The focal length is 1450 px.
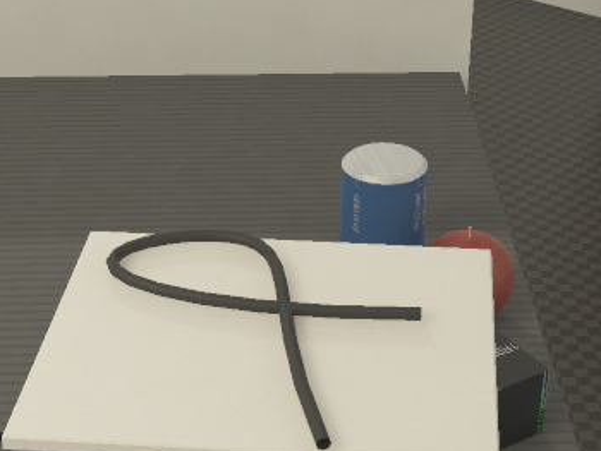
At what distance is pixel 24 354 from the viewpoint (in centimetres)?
118.3

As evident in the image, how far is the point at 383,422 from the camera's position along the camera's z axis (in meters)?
0.641

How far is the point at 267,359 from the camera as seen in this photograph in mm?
685

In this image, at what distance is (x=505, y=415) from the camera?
1057mm

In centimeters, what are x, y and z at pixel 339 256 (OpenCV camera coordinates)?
(2.0, 1.6, 76.8)

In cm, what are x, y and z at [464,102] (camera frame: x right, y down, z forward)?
(18.2, -13.7, 161.1)

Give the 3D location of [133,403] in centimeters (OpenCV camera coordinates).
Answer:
(-7.6, 8.1, 65.4)

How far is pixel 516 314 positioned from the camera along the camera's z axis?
1.235 m

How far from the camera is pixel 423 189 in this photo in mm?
1240

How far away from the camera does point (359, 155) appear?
4.111ft

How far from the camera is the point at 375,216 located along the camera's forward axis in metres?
1.232

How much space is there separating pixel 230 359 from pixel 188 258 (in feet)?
0.319

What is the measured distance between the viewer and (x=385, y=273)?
753 mm
